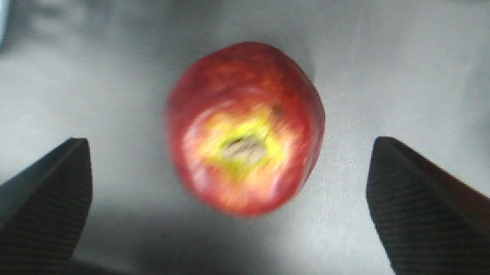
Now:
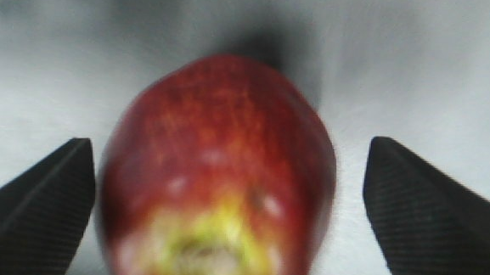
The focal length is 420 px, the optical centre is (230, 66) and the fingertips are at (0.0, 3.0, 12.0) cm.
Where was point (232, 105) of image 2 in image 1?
[263, 64]
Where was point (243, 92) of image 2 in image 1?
[270, 59]
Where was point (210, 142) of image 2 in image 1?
[250, 81]
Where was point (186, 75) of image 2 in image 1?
[230, 49]
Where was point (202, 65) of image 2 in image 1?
[241, 45]
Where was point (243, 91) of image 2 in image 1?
[270, 58]
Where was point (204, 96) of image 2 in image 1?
[245, 59]
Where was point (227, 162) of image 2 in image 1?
[261, 92]
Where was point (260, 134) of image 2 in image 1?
[280, 81]
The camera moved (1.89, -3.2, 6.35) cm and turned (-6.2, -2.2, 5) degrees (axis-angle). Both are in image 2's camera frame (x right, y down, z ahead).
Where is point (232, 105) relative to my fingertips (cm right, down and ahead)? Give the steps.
Match in image 1: (263, 64)
Lens distortion: small
Corrected for the turn = (263, 64) rotated by (6.2, 2.2, -5) degrees = (277, 15)
Parallax in y = 15 − 105 = -90 px
Pixels from centre = 15 − 66 = -51 px
Depth = (focal length × move down − pixels from centre × move ahead) / parallax = (420 × (-3.2) − (-51) × 6.35) / (-90) = (-1344 − (-323.85)) / (-90) = -1020.15 / (-90) = 11.3 cm
Right of the camera = (x − centre x) × depth / focal length = (232 − 230) × 11.3 / 420 = 0.1 cm
Down from the camera = (y − centre y) × depth / focal length = (105 − 66) × 11.3 / 420 = 1.0 cm
From the fingertips = (right, down, depth) − fingertips = (0.1, 1.0, 11.3) − (0.0, 3.0, 12.0) = (0.1, -2.0, -0.7) cm
Would the fingertips close on that exact spot? no
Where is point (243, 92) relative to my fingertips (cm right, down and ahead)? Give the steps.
Match in image 1: (270, 59)
Lens distortion: small
Corrected for the turn = (270, 59) rotated by (6.2, 2.2, -5) degrees = (284, 9)
Parallax in y = 9 − 92 = -83 px
Pixels from centre = 9 − 66 = -57 px
Depth = (focal length × move down − pixels from centre × move ahead) / parallax = (420 × (-3.2) − (-57) × 6.35) / (-83) = (-1344 − (-361.95)) / (-83) = -982.05 / (-83) = 11.8 cm
Right of the camera = (x − centre x) × depth / focal length = (243 − 230) × 11.8 / 420 = 0.4 cm
Down from the camera = (y − centre y) × depth / focal length = (92 − 66) × 11.8 / 420 = 0.7 cm
From the fingertips = (right, down, depth) − fingertips = (0.4, 0.7, 11.8) − (0.0, 3.0, 12.0) = (0.4, -2.3, -0.2) cm
Would the fingertips close on that exact spot? no
